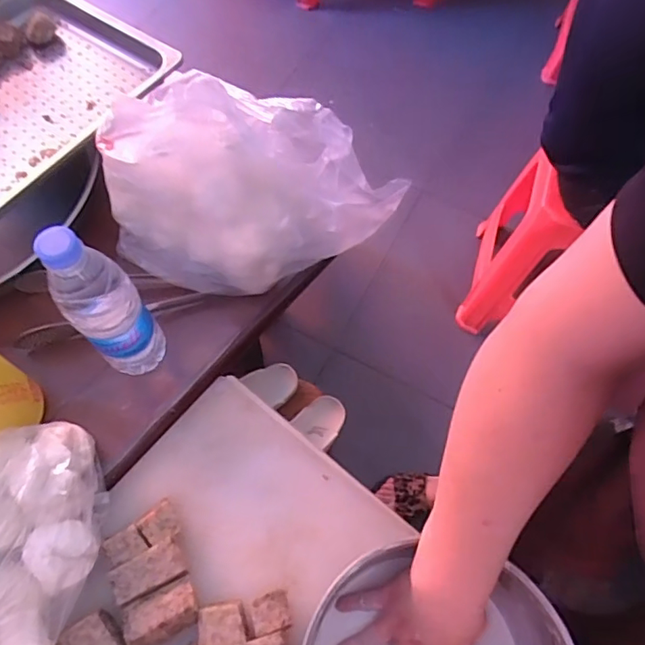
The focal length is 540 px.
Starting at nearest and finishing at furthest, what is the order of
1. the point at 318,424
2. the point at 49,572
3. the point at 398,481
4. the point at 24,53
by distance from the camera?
the point at 49,572 → the point at 24,53 → the point at 318,424 → the point at 398,481

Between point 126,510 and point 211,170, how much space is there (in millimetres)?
352

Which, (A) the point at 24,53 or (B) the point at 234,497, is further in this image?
(A) the point at 24,53

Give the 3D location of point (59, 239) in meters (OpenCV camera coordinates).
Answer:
(-0.203, -0.064, 0.416)

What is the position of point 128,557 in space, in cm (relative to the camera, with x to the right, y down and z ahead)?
(-18.2, 22.0, 50.4)

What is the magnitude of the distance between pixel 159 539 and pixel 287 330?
3.354 feet

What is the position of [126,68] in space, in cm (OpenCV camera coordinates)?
(-26.0, -33.6, 71.3)

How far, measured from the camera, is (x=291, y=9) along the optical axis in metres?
2.04

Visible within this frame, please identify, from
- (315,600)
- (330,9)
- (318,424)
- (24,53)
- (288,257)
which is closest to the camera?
(315,600)

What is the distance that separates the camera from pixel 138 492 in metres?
0.55

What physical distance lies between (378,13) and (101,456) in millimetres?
2122

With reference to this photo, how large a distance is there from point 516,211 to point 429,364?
488 mm

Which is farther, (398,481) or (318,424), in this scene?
(398,481)

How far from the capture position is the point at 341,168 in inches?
21.81

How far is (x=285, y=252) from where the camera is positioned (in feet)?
1.84

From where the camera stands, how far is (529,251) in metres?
1.16

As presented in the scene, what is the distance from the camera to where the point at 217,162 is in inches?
20.81

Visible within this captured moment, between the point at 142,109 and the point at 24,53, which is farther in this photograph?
the point at 24,53

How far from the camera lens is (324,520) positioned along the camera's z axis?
1.819 feet

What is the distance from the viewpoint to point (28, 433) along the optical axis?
498 millimetres

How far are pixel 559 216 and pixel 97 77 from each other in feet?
2.86

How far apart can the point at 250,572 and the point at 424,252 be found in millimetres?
1478

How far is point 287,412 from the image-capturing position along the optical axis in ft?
3.44
